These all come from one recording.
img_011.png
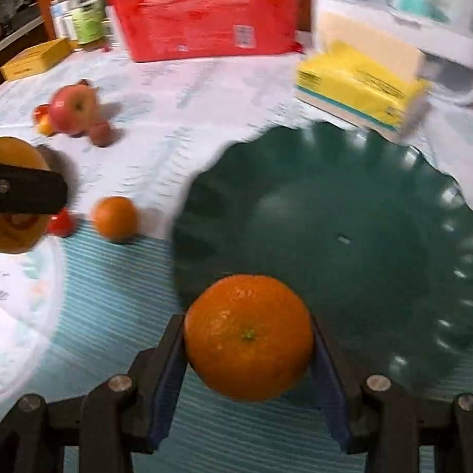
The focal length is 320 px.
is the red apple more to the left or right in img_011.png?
left
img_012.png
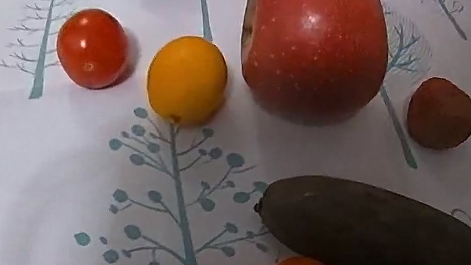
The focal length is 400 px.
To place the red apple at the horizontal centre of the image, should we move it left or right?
left
